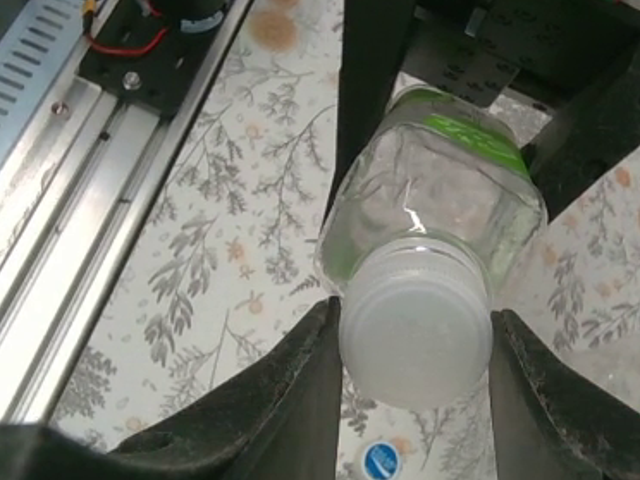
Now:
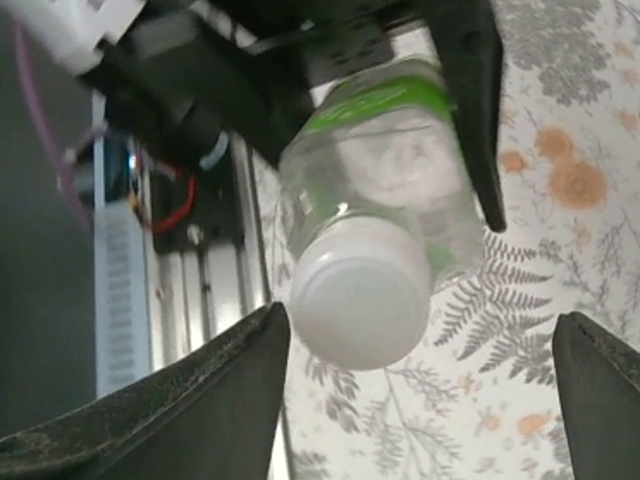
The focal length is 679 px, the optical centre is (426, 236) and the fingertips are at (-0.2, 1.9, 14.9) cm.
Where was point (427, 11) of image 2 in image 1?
[593, 117]
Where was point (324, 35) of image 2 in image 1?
[470, 49]
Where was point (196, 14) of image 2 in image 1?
out of view
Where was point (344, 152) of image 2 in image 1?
[463, 176]
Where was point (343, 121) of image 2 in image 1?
[466, 145]
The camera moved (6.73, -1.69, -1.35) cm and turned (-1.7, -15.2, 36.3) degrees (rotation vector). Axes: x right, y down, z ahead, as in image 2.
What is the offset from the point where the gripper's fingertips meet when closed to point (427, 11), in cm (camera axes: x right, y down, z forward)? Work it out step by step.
Match in image 1: (593, 117)
Lens distortion: small
With the camera's turn undone = (593, 117) rotated by (1.7, 15.2, -36.3) degrees = (666, -56)
Parallax in x = 666 - 427 = 239 px
Pixels from centre = 666 - 426 = 240 px
Depth = (focal length * move right - pixels from centre * move ahead) / parallax = (679 * 6.73 - 240 * (-1.35)) / 239 = (4569.67 - (-324)) / 239 = 4893.67 / 239 = 20.5 cm
Right of the camera = (x - centre x) * depth / focal length = (427 - 426) * 20.5 / 679 = 0.0 cm
Down from the camera = (y - centre y) * depth / focal length = (11 - 236) * 20.5 / 679 = -6.8 cm
From the fingertips = (right, down, depth) - fingertips = (0.0, -6.8, 20.5) - (-0.2, 1.9, 14.9) = (0.2, -8.7, 5.6) cm
Is that point where the fingertips would close? no
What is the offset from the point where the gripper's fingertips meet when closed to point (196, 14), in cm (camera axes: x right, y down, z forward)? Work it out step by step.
Match in image 1: out of view, so can't triangulate
Estimated depth ~ 19.2 cm
Right of the camera = (x - centre x) * depth / focal length = (196 - 426) * 19.2 / 679 = -6.5 cm
Down from the camera = (y - centre y) * depth / focal length = (14 - 236) * 19.2 / 679 = -6.3 cm
From the fingertips = (right, down, depth) - fingertips = (-6.5, -6.3, 19.2) - (-0.2, 1.9, 14.9) = (-6.3, -8.2, 4.3) cm
Is that point where the fingertips would close? no
